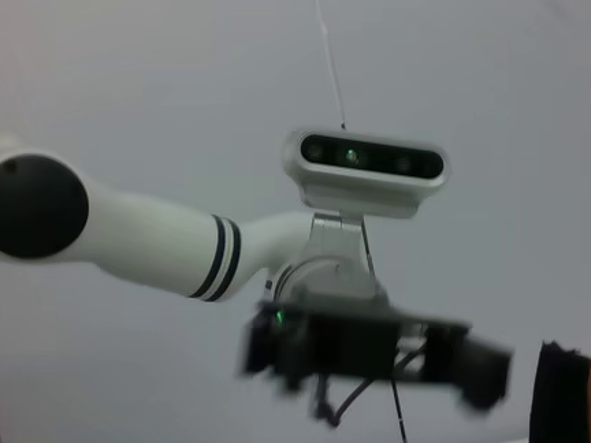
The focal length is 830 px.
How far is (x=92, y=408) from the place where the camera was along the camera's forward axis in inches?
33.68

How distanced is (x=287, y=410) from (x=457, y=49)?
1.342ft

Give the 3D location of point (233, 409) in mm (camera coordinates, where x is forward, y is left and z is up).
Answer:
(856, 63, -192)

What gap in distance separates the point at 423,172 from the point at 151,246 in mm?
163

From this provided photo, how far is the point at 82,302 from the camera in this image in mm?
851

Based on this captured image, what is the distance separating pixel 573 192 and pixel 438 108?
6.47 inches

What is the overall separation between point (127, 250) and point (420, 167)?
6.80 inches

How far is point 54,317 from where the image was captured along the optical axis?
852mm

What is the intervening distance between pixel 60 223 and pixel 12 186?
0.030m

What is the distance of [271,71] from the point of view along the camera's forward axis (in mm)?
838

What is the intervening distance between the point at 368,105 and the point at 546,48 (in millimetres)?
192

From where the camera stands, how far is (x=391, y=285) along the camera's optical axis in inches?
33.52

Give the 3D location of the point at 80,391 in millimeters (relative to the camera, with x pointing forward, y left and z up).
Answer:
(855, 217, -171)

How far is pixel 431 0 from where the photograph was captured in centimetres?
83.6

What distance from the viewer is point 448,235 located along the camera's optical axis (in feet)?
2.784

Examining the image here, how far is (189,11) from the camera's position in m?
0.834

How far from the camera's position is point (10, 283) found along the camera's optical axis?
33.49 inches

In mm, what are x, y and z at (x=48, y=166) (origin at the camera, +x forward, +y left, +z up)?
(431, 126, 29)
